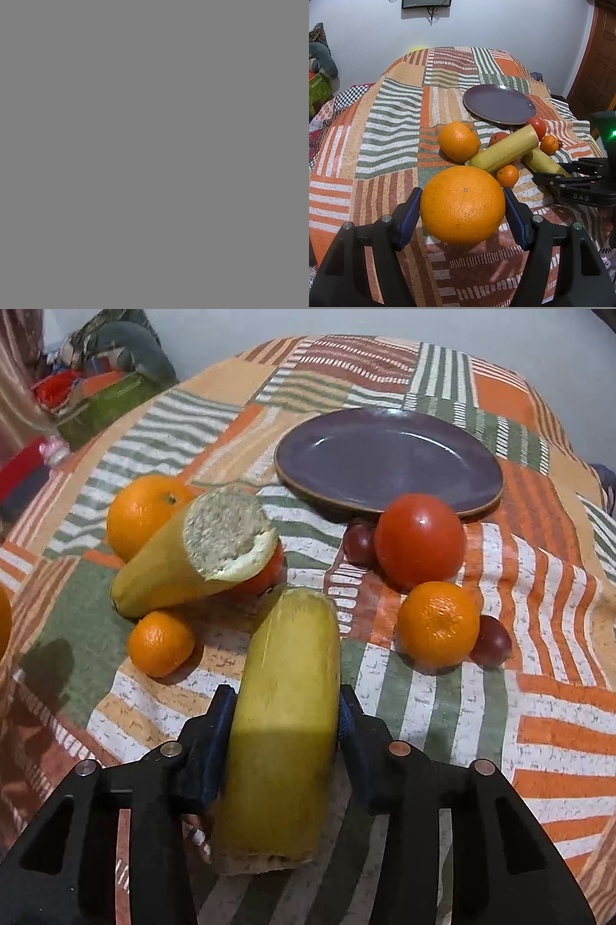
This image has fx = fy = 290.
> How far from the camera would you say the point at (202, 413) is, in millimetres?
The camera is 294 mm from the point at (202, 413).
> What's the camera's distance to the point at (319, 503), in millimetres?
Estimated at 182 mm.
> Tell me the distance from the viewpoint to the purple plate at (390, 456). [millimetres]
212 mm.
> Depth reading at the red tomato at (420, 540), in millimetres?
Depth: 122 mm.
